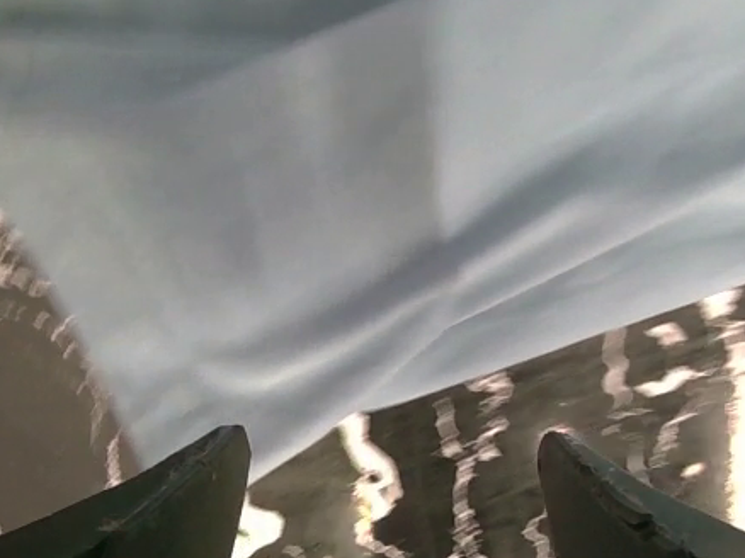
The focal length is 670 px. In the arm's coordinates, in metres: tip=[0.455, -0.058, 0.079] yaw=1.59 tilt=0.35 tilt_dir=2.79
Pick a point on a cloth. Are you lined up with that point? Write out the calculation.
Cloth: pixel (320, 182)
Going straight down, the gripper lands at: (368, 317)
Error right in the image ≈ -0.012 m
Error up in the image ≈ 0.041 m
Image right, in the arm's axes = (cos(yaw), sin(yaw)) = (cos(1.59), sin(1.59)) = (-0.019, 1.000)
Image up, in the arm's axes = (-sin(yaw), cos(yaw)) = (-1.000, -0.019)
Move = error right · image right + error up · image up = -0.012 · (-0.019, 1.000) + 0.041 · (-1.000, -0.019) = (-0.041, -0.013) m
Target = tip + move = (0.455, -0.058) + (-0.041, -0.013) = (0.414, -0.071) m
Distance to move = √((-0.041)² + (-0.013)²) = 0.043 m
Lined up (within 0.02 m)? 0.043 ≥ 0.02, so no
